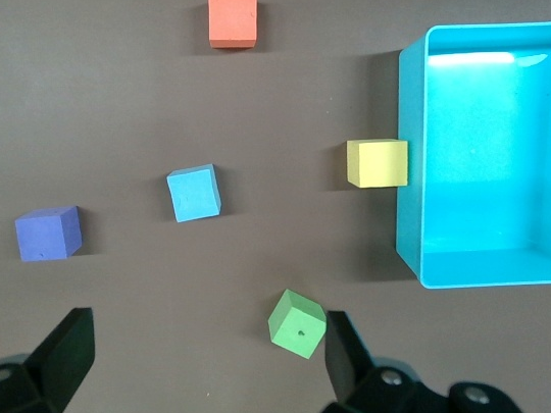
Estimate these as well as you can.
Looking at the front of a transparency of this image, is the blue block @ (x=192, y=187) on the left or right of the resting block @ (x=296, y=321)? Left
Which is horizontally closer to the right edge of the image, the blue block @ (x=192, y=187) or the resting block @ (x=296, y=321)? The resting block
